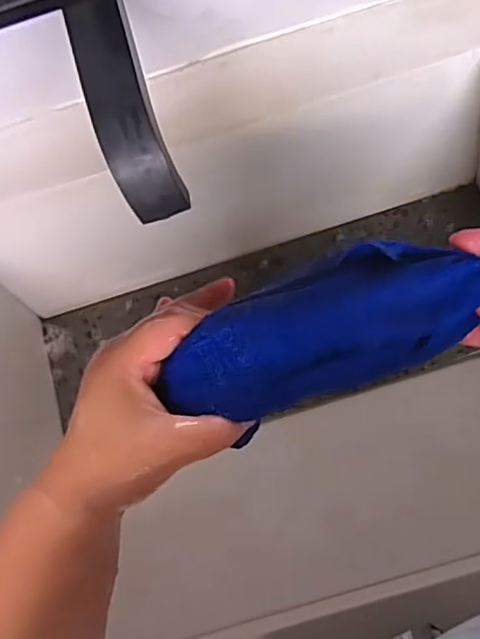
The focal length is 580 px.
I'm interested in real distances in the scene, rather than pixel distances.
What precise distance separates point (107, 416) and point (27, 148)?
44.2 centimetres

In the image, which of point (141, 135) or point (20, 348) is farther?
point (20, 348)

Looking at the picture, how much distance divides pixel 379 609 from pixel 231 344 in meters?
0.298

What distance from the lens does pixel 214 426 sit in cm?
28.7

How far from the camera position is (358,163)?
2.028ft

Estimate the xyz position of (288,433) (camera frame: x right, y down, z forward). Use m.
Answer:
(0.052, 0.119, 0.602)

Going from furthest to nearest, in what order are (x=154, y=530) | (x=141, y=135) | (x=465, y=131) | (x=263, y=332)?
(x=465, y=131), (x=154, y=530), (x=141, y=135), (x=263, y=332)

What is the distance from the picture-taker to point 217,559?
1.783 feet

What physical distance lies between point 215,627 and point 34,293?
39.3 cm

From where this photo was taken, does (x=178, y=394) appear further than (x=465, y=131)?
No

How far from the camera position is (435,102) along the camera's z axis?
0.569 meters

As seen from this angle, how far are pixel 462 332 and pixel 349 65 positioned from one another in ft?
1.076

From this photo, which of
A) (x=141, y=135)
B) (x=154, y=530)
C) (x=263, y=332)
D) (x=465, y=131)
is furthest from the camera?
(x=465, y=131)

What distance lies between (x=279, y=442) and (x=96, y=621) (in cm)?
30.2

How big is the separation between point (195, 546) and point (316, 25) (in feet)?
1.630

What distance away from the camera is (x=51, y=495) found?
0.295m

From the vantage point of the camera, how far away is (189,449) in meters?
0.287

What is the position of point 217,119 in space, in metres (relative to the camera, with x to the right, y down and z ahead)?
(-0.018, -0.188, 0.566)

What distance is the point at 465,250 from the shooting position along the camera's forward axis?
1.136ft

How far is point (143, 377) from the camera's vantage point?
0.295 metres

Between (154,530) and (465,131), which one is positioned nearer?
(154,530)

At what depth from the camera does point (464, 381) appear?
598 mm

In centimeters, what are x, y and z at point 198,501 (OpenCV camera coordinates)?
(-3.8, 17.5, 56.5)
